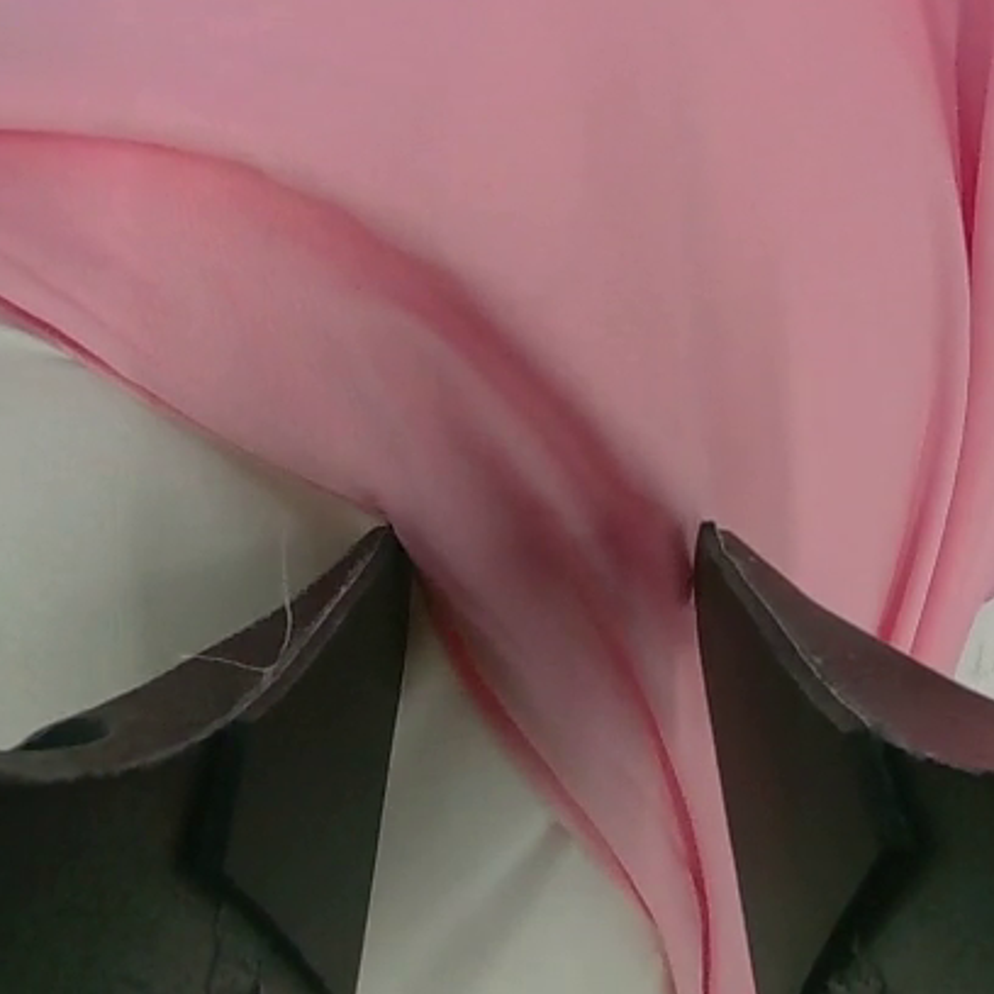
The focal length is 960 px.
The off-center distance of the pink cloth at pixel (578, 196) from the gripper centerline is 0.6 cm to the right.
In the pointing direction, the distance still to close between the jaws and the pink cloth is 6.4 cm.
